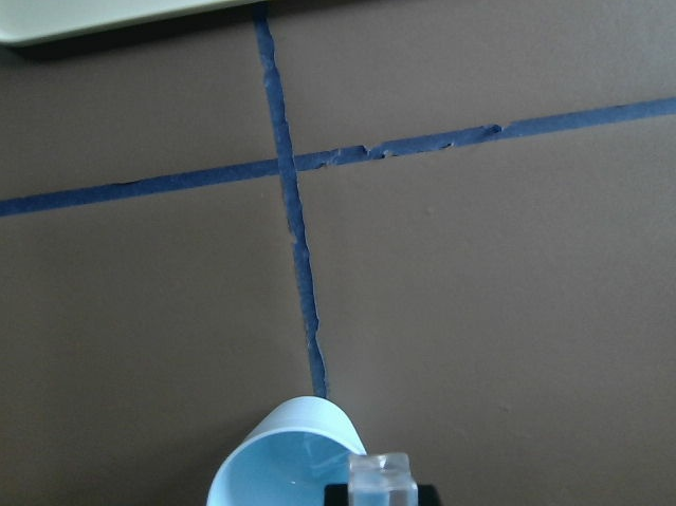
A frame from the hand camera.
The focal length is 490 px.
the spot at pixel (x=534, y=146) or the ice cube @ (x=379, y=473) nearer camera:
ice cube @ (x=379, y=473)
